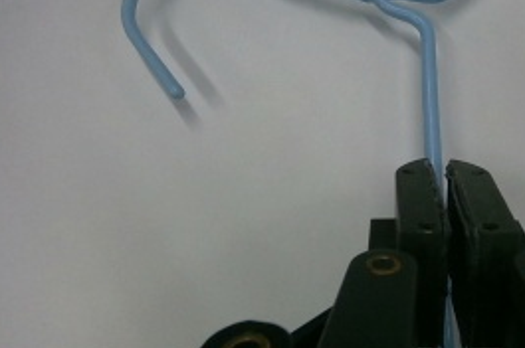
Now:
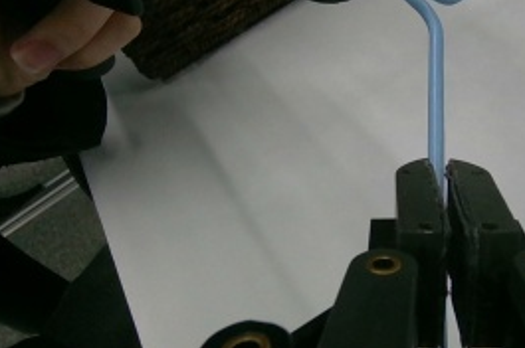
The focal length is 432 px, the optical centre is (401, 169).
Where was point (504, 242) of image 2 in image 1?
on the gripper
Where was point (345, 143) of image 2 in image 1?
[314, 28]
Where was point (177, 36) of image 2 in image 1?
out of view
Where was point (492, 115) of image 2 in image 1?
out of view
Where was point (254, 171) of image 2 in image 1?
[167, 64]
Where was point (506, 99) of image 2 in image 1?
out of view
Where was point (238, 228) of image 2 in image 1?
[142, 154]
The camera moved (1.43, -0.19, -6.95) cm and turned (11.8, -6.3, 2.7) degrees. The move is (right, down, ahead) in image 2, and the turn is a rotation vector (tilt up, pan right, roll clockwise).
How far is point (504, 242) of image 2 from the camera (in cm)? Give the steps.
Match in image 1: it moves with the camera, so can't triangulate
Estimated depth ≈ 7.5 cm
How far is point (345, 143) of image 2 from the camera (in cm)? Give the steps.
Match in image 1: (314, 28)
Lens distortion: small
Corrected for the turn = (314, 28) rotated by (-11.8, 6.3, -2.7) degrees = (361, 126)
Shift in y = 126 − 143 = -17 px
Pixels from centre = 126 − 169 = -43 px
Depth = (focal length × move down − pixels from centre × move ahead) ÷ shift = (432 × (-0.19) − (-43) × (-6.95)) ÷ (-17) = (-82.08 − 298.85) ÷ (-17) = -380.93 ÷ (-17) = 22.4 cm
